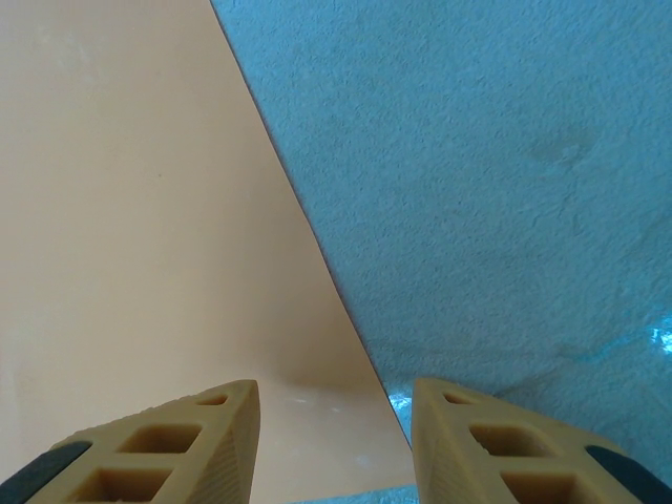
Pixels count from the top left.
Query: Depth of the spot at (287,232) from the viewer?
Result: approx. 94 mm
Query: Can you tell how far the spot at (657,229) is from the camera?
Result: approx. 70 mm
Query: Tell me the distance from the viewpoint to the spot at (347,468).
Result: approx. 103 mm
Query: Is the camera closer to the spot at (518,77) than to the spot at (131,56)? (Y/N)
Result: Y
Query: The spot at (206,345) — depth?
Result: approx. 110 mm
